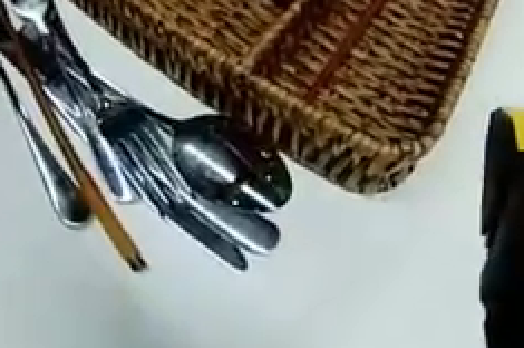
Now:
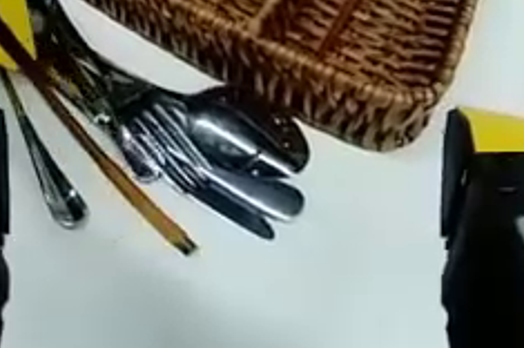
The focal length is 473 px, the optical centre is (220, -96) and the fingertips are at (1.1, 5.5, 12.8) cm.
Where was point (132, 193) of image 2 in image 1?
[102, 209]
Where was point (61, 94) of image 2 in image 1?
[50, 103]
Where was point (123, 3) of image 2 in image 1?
[121, 18]
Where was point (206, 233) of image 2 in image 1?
[176, 256]
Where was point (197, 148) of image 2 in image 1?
[179, 172]
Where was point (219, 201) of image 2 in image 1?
[196, 227]
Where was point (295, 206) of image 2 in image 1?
[271, 240]
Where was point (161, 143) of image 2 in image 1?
[143, 164]
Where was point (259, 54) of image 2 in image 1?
[250, 89]
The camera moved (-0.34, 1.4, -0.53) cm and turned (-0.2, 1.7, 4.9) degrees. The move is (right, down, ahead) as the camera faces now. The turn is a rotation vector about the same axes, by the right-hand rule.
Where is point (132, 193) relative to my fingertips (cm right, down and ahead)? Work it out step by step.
Same point in image 1: (102, 209)
Lens distortion: too large to triangulate
Estimated depth ≈ 20.3 cm
Right of the camera ≈ -4.4 cm
Down from the camera ≈ 14.6 cm
From the fingertips = (right, down, depth) - fingertips = (-4.4, 14.6, 20.3) - (1.1, 5.5, 12.8) = (-5.5, 9.1, 7.5) cm
Between the fingers? no
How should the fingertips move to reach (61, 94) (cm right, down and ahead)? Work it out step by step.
Same point in image 1: (50, 103)
Lens distortion: too large to triangulate
Estimated depth ≈ 25.4 cm
Right of the camera ≈ -9.5 cm
Down from the camera ≈ 11.3 cm
From the fingertips = (right, down, depth) - fingertips = (-9.5, 11.3, 25.4) - (1.1, 5.5, 12.8) = (-10.6, 5.8, 12.6) cm
Between the fingers? no
